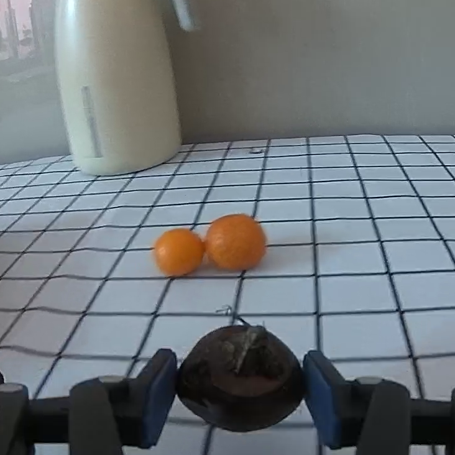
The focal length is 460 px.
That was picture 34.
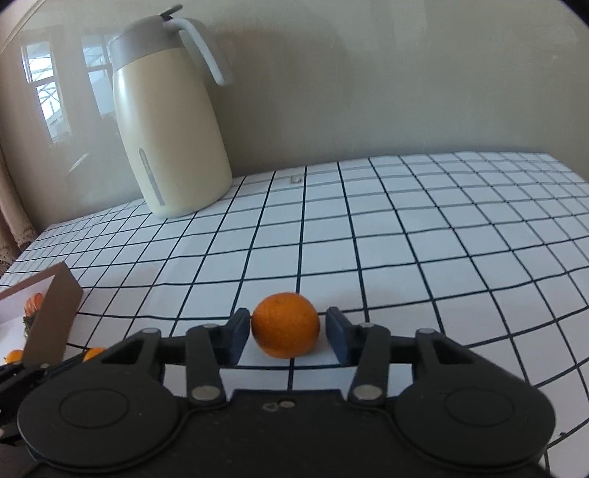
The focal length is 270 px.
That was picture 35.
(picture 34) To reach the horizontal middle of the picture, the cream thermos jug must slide right.
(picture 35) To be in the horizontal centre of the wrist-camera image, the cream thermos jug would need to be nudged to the right.
